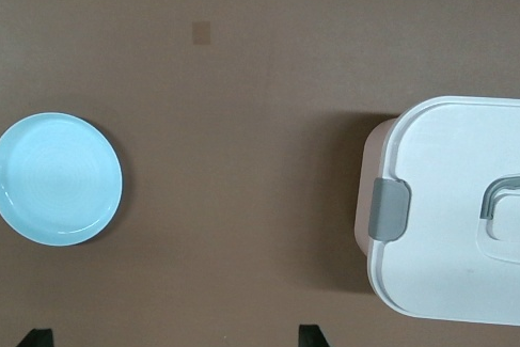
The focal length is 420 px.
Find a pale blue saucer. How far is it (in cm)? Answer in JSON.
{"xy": [53, 168], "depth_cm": 57.3}
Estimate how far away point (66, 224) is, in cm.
58.1
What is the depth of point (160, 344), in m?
0.615
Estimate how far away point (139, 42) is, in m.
0.550
